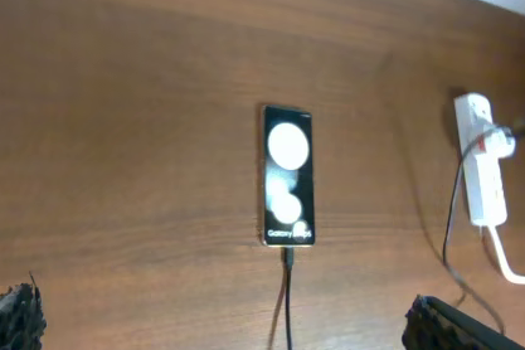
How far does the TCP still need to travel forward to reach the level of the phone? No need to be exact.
Roughly 0.37 m ahead of the tips.
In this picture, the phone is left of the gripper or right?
Confirmed: right.
